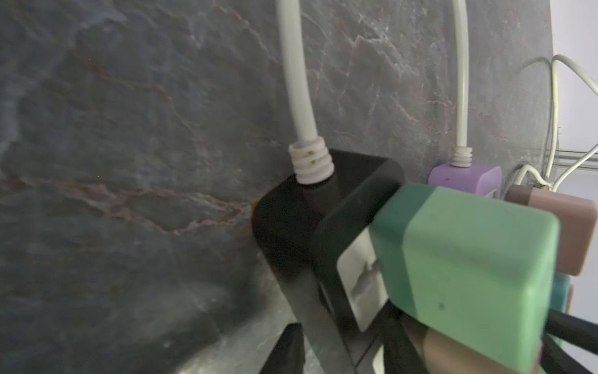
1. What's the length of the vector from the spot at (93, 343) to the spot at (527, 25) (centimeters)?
~39.7 cm
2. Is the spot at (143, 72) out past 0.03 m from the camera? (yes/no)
Yes.
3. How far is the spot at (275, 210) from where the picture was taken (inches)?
About 3.6 in.
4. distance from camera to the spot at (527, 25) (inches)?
Somewhere near 10.1 in.
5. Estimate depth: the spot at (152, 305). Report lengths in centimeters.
I'd say 8.4 cm.
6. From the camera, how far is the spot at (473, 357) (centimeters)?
I'd estimate 8.6 cm.
